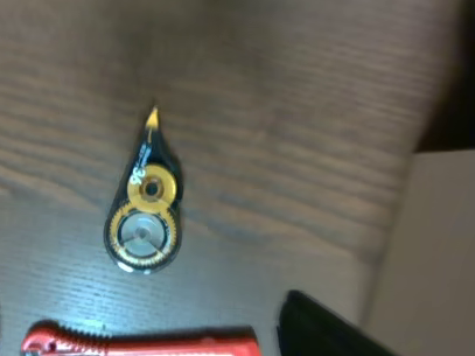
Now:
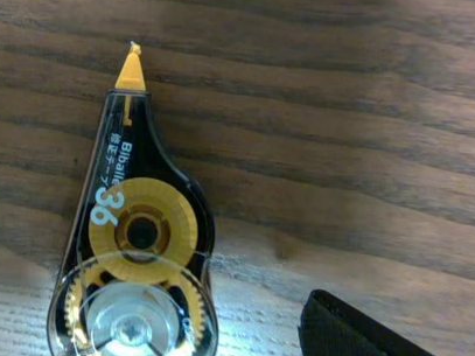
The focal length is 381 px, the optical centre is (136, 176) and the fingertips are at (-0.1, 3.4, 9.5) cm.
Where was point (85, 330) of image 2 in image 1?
[121, 233]
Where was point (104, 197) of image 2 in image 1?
[136, 171]
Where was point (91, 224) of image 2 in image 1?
[129, 183]
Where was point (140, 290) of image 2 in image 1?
[148, 216]
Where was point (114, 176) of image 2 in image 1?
[142, 163]
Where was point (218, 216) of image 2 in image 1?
[186, 185]
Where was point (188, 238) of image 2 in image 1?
[171, 193]
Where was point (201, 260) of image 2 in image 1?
[176, 203]
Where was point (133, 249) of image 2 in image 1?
[147, 195]
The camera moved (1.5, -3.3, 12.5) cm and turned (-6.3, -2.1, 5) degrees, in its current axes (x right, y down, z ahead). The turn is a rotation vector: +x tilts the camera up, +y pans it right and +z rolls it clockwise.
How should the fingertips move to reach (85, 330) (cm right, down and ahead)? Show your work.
In image 1: (121, 233)
Lens distortion: small
With the camera's turn undone = (121, 233) rotated by (6.3, 2.1, -5) degrees = (138, 191)
Parallax in y = 191 - 330 = -139 px
Pixels from centre = 191 - 176 = 15 px
Depth = (focal length × move down - pixels from centre × move ahead) / parallax = (381 × (-3.3) - 15 × 12.5) / (-139) = (-1257.3 - 187.5) / (-139) = -1444.8 / (-139) = 10.4 cm
Right of the camera = (x - centre x) × depth / focal length = (85 - 136) × 10.4 / 381 = -1.4 cm
Down from the camera = (y - centre y) × depth / focal length = (330 - 176) × 10.4 / 381 = 4.2 cm
From the fingertips = (right, down, depth) - fingertips = (-1.4, 4.2, 10.4) - (-0.1, 3.4, 9.5) = (-1.3, 0.8, 0.9) cm
Between the fingers? maybe
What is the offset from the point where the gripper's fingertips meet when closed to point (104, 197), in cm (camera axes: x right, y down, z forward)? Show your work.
In image 1: (136, 171)
Lens distortion: small
With the camera's turn undone = (136, 171) rotated by (6.3, 2.1, -5) degrees = (148, 128)
Parallax in y = 128 - 197 = -69 px
Pixels from centre = 128 - 176 = -48 px
Depth = (focal length × move down - pixels from centre × move ahead) / parallax = (381 × (-3.3) - (-48) × 12.5) / (-69) = (-1257.3 - (-600)) / (-69) = -657.3 / (-69) = 9.5 cm
Right of the camera = (x - centre x) × depth / focal length = (104 - 136) × 9.5 / 381 = -0.8 cm
Down from the camera = (y - centre y) × depth / focal length = (197 - 176) × 9.5 / 381 = 0.5 cm
From the fingertips = (right, down, depth) - fingertips = (-0.8, 0.5, 9.5) - (-0.1, 3.4, 9.5) = (-0.7, -2.9, 0.0) cm
Between the fingers? no
